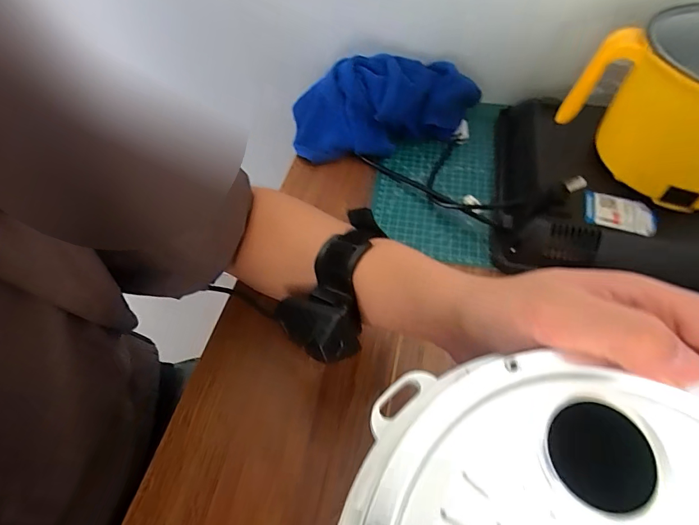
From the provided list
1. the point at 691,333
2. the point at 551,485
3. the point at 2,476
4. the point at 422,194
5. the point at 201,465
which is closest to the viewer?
the point at 551,485

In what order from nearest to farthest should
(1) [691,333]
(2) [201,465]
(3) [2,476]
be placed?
(1) [691,333], (3) [2,476], (2) [201,465]

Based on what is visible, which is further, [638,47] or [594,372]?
[638,47]

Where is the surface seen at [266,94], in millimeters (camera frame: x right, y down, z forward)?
(-158, -323, 793)

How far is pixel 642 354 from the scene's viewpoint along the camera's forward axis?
6.25 inches

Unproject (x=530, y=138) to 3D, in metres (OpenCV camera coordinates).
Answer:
(0.231, -0.158, 0.519)

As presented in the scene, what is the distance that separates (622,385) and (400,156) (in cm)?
40.7

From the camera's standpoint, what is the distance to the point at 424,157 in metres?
0.533

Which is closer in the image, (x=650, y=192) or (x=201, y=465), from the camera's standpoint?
(x=201, y=465)

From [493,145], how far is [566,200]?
0.587 ft

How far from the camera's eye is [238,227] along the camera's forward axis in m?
0.370

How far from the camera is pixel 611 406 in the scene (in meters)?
0.166

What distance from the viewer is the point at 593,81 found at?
0.399 metres

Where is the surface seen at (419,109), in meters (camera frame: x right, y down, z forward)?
(0.089, -0.193, 0.517)

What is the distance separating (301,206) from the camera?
1.183ft

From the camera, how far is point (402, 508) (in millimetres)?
142

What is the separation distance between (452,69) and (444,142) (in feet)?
0.299

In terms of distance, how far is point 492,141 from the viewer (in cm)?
54.6

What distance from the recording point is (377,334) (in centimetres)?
37.4

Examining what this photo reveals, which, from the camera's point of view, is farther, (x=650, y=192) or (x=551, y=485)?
(x=650, y=192)

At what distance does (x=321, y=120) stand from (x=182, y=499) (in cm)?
43.9

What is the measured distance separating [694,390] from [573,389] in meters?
0.046

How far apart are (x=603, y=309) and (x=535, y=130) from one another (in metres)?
0.413
